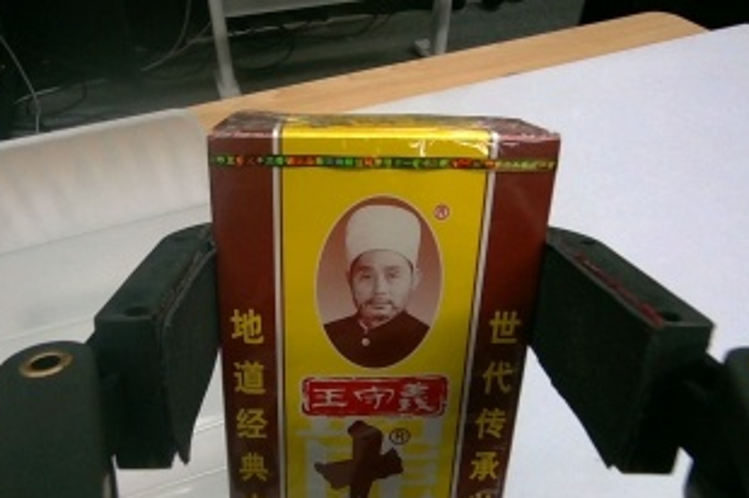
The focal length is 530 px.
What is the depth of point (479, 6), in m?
2.072
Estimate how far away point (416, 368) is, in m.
0.094
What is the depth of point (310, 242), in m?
0.087
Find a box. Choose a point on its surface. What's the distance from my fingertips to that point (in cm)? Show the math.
Where the fingertips would meet: at (368, 267), depth: about 11.4 cm
Box: at (378, 211), depth: about 8.5 cm
Forward = object depth - fingertip depth = 8.5 - 11.4 = -2.9 cm
Right of the fingertips: about -0.1 cm
Down from the fingertips: about -1.1 cm
Straight-line distance = sqrt(forward^2 + right^2 + down^2) = sqrt((-2.9)^2 + (-0.1)^2 + (-1.1)^2) = 3.1 cm
